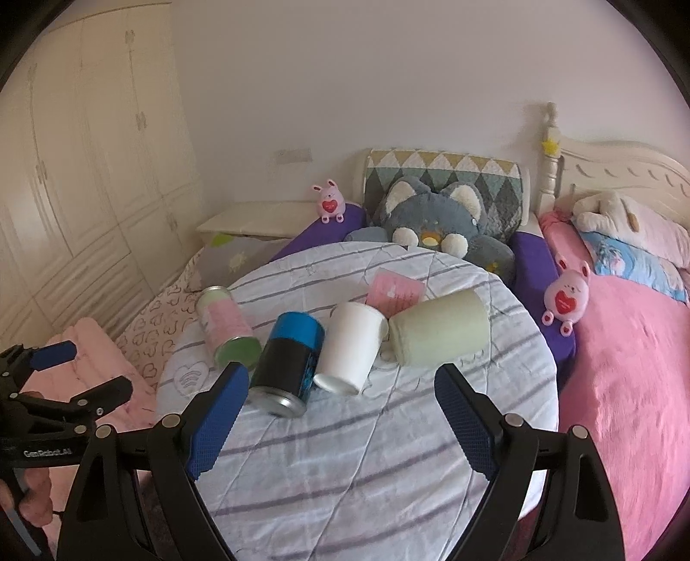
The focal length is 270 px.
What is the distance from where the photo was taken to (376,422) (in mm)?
255

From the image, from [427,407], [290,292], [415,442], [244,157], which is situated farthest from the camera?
[244,157]

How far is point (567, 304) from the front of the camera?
0.430 meters

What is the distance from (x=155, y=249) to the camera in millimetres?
1604

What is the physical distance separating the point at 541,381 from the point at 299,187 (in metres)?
1.541

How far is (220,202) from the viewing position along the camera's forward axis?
1.888 metres

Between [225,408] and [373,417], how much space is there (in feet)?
0.683

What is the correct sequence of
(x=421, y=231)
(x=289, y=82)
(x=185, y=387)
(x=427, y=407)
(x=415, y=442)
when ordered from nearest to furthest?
(x=415, y=442) → (x=427, y=407) → (x=185, y=387) → (x=421, y=231) → (x=289, y=82)

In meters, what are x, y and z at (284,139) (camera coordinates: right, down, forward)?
(-0.318, -0.903, 1.331)

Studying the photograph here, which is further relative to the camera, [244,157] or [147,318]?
[244,157]

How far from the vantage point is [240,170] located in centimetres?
160.5

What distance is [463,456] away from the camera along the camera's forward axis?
0.205 meters

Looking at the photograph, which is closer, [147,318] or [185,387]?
[185,387]

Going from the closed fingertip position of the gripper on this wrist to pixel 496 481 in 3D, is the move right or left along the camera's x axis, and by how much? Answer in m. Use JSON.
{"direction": "right", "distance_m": 0.039}

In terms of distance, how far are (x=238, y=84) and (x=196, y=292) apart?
1307 mm

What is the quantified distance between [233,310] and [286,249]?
0.569 m

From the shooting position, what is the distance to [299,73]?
3.371 ft

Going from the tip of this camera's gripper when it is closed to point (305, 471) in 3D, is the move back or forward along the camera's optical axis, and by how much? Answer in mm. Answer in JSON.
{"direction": "forward", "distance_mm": 91}

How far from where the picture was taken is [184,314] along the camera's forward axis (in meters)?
1.152

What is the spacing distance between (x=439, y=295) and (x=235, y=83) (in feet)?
5.731

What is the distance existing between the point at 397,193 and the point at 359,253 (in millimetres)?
567

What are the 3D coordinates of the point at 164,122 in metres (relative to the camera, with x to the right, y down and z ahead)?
(-1.296, -1.280, 1.338)

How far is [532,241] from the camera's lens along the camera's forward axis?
743 millimetres

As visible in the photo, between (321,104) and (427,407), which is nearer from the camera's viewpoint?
(427,407)

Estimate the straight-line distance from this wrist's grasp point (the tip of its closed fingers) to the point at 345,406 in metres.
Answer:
0.170

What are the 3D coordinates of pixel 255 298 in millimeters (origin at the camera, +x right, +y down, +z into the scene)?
(-148, 6, 449)

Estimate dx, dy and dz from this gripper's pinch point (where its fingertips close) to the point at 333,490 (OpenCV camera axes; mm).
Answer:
(-7, 146, 72)
